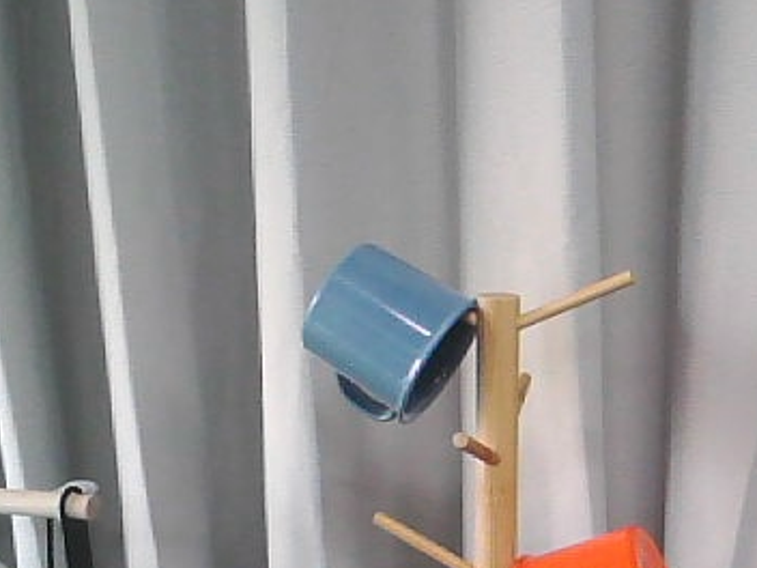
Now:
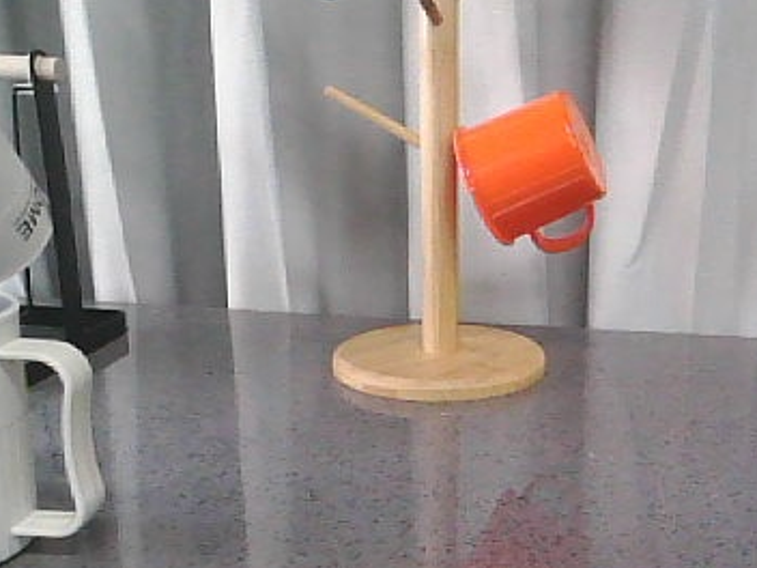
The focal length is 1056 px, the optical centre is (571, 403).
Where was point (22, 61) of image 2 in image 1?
[52, 499]
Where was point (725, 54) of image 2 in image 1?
out of view
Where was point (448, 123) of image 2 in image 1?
[506, 560]
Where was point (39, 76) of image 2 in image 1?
[70, 516]
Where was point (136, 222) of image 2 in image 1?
out of view
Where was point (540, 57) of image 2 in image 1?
[606, 440]
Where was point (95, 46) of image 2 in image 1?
[141, 420]
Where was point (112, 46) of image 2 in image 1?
[159, 416]
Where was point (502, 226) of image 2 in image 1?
out of view
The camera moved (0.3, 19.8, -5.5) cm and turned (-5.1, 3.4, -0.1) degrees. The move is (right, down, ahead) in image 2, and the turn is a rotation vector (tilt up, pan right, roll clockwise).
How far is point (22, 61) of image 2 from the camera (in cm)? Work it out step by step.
In image 1: (52, 499)
Lens distortion: small
Corrected for the turn = (52, 499) rotated by (5.1, -3.4, 0.1) degrees = (-26, 405)
Disparity in y = 405 - 61 = 344 px
Pixels from centre = 405 - 403 = 2 px
Depth = (focal length × move down - pixels from centre × move ahead) / disparity = (1056 × 19.8 - 2 × (-5.5)) / 344 = (20908.8 - (-11)) / 344 = 20919.8 / 344 = 60.8 cm
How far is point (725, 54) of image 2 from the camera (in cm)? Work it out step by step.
In image 1: out of view, so can't triangulate
Estimated depth ≈ 69.8 cm
